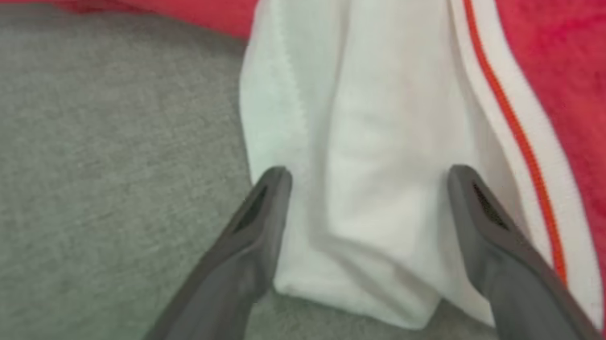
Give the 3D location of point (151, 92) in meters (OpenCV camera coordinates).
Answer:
(-0.042, -0.022, 0.115)

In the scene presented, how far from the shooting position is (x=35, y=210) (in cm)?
9.8

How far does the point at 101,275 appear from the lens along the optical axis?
9.3 cm

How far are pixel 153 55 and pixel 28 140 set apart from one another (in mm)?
38

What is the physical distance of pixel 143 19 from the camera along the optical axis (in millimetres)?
128

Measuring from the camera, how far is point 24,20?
12.5cm

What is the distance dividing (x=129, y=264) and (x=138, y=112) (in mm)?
41

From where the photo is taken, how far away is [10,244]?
0.095 meters

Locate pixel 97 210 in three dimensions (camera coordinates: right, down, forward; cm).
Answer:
(-4.7, 0.9, 9.9)

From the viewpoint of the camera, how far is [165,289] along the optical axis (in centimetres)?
9.2

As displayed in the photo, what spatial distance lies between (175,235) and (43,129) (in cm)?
4.6

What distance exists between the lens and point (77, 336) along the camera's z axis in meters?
0.088

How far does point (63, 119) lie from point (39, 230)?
0.098 feet

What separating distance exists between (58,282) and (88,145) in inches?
1.30

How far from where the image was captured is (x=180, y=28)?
127 millimetres

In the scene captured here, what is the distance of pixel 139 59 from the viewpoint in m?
0.120

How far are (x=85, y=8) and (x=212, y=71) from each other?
0.045 metres

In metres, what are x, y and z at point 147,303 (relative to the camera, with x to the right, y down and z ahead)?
(-0.032, 0.027, 0.090)
